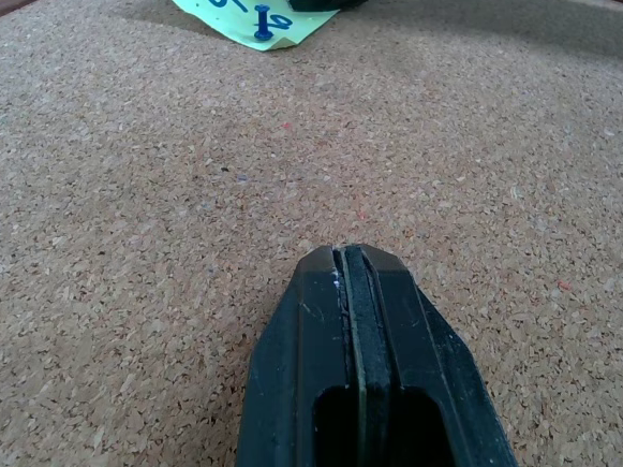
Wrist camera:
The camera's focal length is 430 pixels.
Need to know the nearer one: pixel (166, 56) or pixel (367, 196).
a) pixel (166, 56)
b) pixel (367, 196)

b

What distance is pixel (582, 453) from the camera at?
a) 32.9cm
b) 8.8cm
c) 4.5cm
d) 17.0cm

b

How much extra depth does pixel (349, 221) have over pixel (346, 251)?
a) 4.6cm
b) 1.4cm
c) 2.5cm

c

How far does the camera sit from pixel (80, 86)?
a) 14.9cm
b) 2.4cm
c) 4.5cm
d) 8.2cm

a

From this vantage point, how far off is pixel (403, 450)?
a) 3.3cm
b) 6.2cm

b

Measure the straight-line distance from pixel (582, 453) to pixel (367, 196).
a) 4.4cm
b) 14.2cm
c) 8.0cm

c

